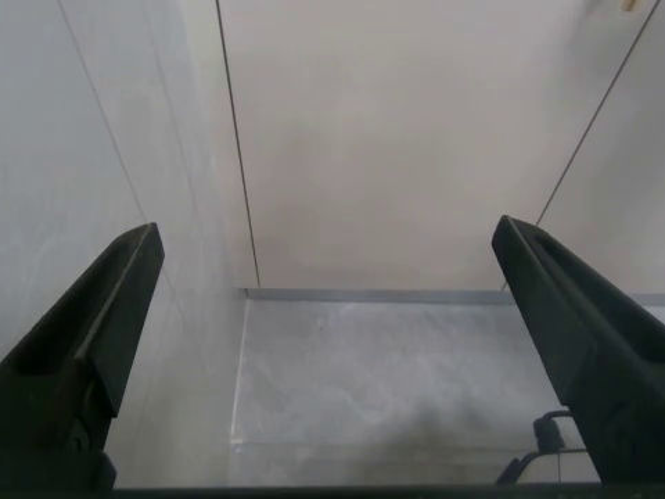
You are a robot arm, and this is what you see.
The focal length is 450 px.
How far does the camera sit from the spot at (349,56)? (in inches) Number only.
16.4
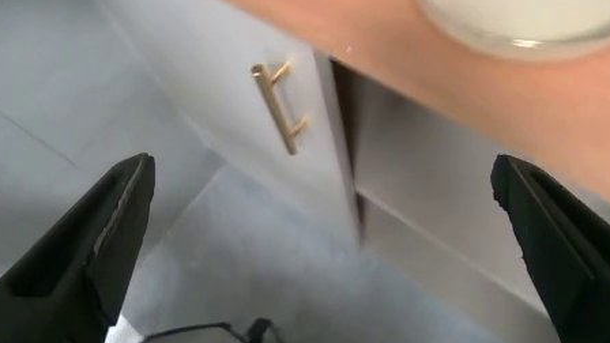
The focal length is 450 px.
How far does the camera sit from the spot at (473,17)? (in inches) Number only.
9.0
